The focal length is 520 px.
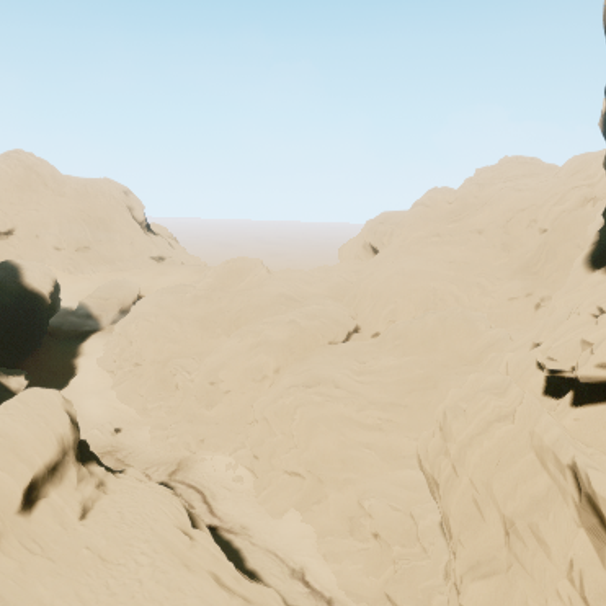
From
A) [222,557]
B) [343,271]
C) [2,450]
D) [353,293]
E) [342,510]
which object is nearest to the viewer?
[2,450]

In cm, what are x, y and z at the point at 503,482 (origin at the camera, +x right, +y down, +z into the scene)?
(607, 546, 1749)

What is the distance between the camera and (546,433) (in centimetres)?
1634

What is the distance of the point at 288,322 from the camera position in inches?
1887

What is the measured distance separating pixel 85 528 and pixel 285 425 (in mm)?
17740

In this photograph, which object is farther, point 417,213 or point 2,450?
point 417,213

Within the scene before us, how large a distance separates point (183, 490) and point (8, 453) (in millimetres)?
18860

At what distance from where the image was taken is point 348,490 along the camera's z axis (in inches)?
1433

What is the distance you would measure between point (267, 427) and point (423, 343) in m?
13.9

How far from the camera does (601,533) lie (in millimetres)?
14448

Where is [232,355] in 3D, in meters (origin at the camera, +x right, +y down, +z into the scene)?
(-6.82, 4.74, 49.04)

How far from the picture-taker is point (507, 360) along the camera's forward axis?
71.7 ft

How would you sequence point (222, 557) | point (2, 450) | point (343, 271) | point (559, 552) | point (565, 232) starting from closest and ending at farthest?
1. point (559, 552)
2. point (2, 450)
3. point (222, 557)
4. point (565, 232)
5. point (343, 271)

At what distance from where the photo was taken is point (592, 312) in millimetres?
18836

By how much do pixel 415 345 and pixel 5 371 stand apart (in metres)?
43.0

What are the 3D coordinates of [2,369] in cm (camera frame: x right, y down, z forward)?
(-3279, 721, 5422)

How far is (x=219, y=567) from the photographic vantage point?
27029 mm

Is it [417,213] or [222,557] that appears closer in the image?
[222,557]

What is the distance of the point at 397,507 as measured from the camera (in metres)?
33.7

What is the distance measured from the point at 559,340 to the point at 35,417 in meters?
26.3

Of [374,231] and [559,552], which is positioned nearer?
[559,552]

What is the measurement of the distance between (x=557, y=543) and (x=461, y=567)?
148 inches

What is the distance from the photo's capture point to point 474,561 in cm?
1789
